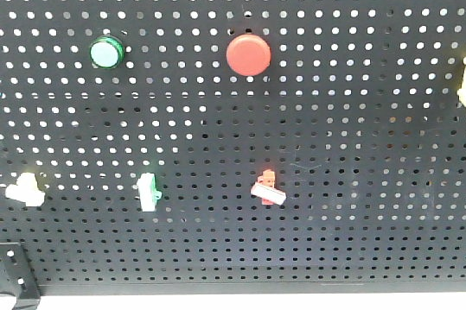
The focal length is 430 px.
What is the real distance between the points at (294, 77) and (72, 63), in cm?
20.8
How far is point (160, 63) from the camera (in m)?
0.40
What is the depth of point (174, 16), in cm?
37.7
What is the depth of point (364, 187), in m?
0.47
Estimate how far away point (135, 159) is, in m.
0.44
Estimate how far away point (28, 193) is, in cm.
44.7
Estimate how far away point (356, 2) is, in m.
0.37
